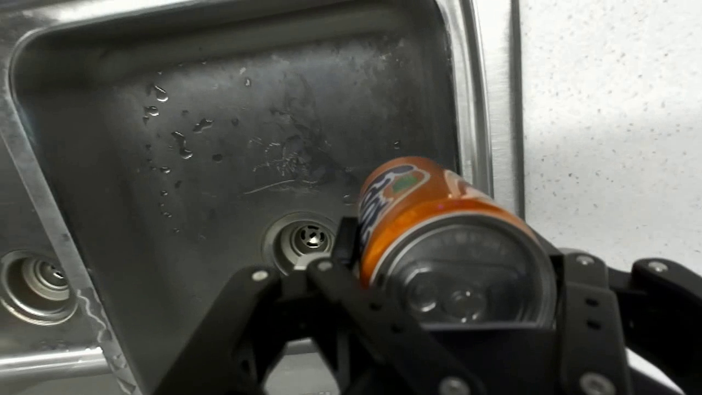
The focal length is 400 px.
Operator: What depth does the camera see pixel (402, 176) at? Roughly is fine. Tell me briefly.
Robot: 166 millimeters or so.
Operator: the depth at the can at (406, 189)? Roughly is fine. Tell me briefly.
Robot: Close to 151 millimeters.
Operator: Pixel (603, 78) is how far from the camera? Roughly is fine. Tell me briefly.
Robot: I'd say 304 millimeters.
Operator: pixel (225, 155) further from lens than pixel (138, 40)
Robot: yes
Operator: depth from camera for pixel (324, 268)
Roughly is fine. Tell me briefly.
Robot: Somewhere near 118 millimeters.
